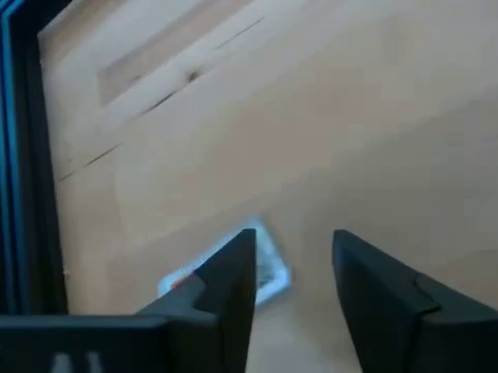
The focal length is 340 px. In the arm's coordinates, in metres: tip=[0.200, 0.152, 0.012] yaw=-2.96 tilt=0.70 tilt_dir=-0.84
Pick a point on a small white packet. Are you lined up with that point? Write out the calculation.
Small white packet: pixel (272, 270)
Where the gripper would land, going straight down: (313, 250)
Offset right in the image ≈ -0.018 m
Offset up in the image ≈ -0.008 m
Image right, in the arm's axes = (cos(yaw), sin(yaw)) = (cos(-2.96), sin(-2.96)) = (-0.984, -0.181)
Image up, in the arm's axes = (-sin(yaw), cos(yaw)) = (0.181, -0.984)
Move = offset right * image right + offset up * image up = -0.018 * (-0.984, -0.181) + (-0.008) * (0.181, -0.984) = (0.016, 0.011) m
Goal = tip + move = (0.200, 0.152) + (0.016, 0.011) = (0.216, 0.163) m
Distance to move = sqrt(0.016^2 + 0.011^2) = 0.019 m
Lined up (within 0.02 m)? 0.019 < 0.02, so yes
